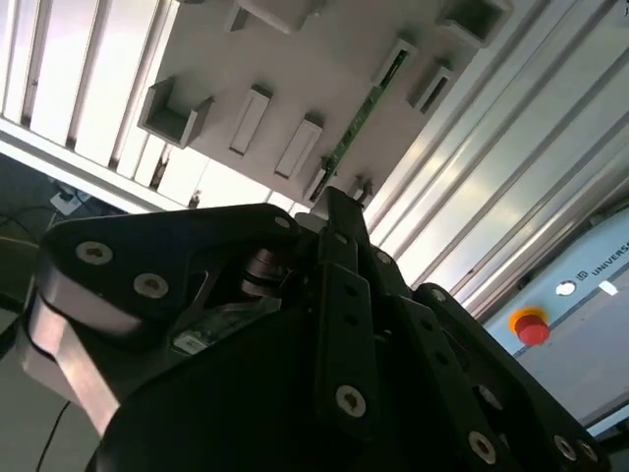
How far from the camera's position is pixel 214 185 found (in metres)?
0.363

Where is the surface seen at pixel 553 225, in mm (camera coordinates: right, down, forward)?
(229, -7, 367)

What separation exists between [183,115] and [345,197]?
21.2 centimetres

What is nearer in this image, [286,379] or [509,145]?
[286,379]

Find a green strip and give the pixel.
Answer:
(363, 117)

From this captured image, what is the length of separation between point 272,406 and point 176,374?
1.7 centimetres

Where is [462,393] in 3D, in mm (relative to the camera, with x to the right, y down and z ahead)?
(30, 32, 78)

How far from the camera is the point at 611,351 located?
408mm

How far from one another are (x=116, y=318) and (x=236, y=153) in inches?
10.65

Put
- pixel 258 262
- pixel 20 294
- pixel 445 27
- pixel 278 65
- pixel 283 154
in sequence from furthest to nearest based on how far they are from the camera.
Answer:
pixel 20 294 > pixel 283 154 > pixel 278 65 > pixel 445 27 > pixel 258 262

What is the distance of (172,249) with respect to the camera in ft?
0.285

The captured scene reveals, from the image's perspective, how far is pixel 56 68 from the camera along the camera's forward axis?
314mm

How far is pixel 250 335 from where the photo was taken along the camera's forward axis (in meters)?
0.078

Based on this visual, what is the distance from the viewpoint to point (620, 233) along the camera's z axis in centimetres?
33.0

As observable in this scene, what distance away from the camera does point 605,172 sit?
337mm

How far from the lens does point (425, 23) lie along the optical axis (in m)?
0.279

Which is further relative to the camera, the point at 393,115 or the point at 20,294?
the point at 20,294

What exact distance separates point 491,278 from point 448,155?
14.9 cm
